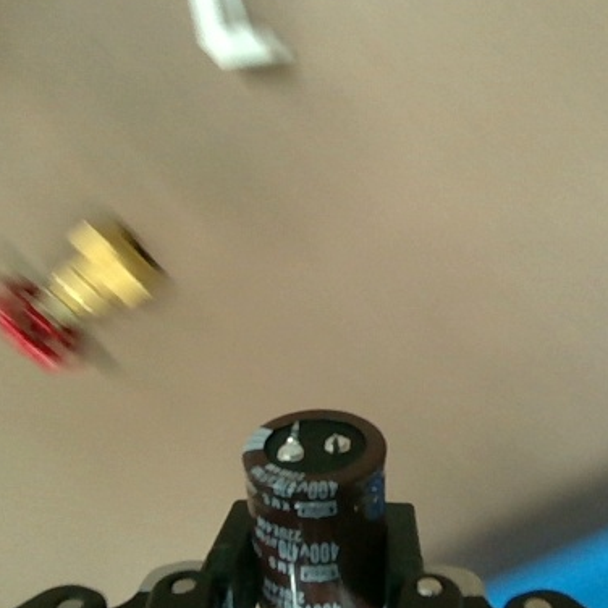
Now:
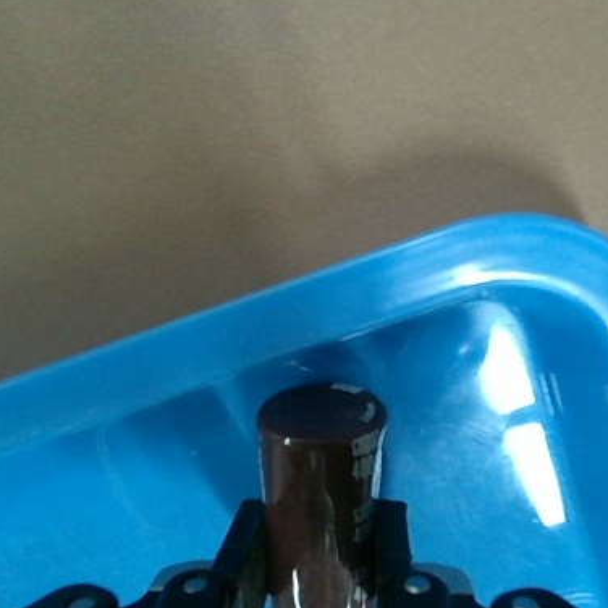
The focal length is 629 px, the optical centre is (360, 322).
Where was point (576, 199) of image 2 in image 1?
out of view
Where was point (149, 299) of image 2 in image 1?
[600, 502]
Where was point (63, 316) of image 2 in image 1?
[560, 515]
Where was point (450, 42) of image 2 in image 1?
out of view
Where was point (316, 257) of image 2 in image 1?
out of view
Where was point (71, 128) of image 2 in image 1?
[558, 440]
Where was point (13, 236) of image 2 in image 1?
[534, 486]
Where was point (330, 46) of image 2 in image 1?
out of view
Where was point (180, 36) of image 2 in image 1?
[604, 397]
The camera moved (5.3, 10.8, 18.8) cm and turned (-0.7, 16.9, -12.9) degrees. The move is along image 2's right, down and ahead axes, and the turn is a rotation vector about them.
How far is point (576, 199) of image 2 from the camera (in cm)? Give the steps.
Match in image 1: out of view, so can't triangulate
Estimated depth ≈ 14.5 cm
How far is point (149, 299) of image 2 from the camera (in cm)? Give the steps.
Match in image 1: (600, 502)
Lens distortion: small
With the camera's turn undone = (600, 502) rotated by (0.7, -16.9, 12.9) degrees = (363, 510)
Shift in x = 363 - 149 = 214 px
Pixels from centre = 363 - 360 = 3 px
Depth = (focal length × move right - pixels from centre × move ahead) / shift = (629 × 5.3 - 3 × 18.8) / 214 = (3333.7 - 56.4) / 214 = 3277.3 / 214 = 15.3 cm
